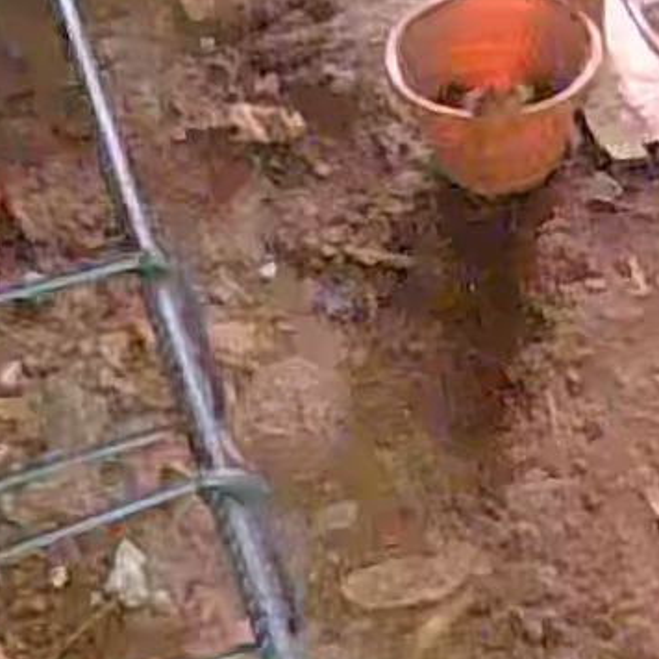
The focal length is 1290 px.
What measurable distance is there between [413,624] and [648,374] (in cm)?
43.8

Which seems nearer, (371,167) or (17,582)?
(17,582)

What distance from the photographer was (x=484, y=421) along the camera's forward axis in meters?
1.596

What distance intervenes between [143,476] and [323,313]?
1.059 feet

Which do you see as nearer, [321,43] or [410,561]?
[410,561]

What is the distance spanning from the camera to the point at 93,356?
70.66 inches

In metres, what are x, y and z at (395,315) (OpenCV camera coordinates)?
(0.088, -0.018, 1.715)

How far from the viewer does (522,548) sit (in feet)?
4.861

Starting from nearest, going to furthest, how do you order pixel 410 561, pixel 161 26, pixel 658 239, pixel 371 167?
pixel 410 561
pixel 658 239
pixel 371 167
pixel 161 26

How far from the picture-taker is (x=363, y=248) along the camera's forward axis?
1781 millimetres

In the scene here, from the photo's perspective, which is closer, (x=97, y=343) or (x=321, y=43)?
(x=97, y=343)

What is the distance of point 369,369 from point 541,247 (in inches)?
11.18

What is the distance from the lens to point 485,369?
164.0cm

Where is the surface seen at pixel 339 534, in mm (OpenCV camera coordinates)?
(12, 243, 1527)

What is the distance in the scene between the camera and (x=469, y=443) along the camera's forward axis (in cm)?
158.0

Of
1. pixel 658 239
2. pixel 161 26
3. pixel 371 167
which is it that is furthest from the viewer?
pixel 161 26

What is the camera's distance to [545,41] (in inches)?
68.54

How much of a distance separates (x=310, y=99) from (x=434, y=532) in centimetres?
74.6

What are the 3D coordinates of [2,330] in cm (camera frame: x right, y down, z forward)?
(-44.4, 0.2, 180.2)

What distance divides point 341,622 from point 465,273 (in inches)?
20.12

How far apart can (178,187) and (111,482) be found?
17.12 inches

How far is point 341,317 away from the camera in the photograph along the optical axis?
1.731 metres

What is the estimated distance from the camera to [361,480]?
1.579m
